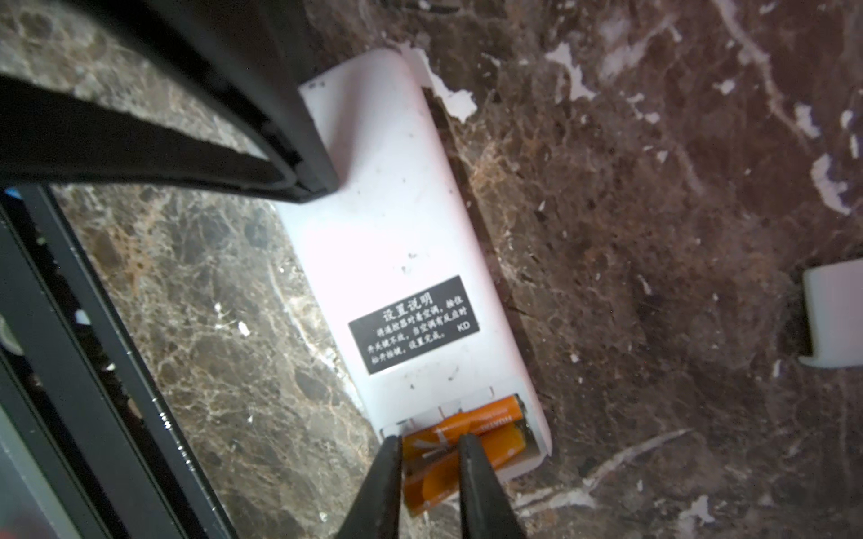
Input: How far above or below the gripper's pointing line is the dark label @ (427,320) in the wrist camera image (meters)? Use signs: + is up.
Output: +0.036
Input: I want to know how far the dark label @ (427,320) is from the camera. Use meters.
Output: 0.092
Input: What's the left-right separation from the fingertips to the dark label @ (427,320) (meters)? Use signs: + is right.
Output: +0.001
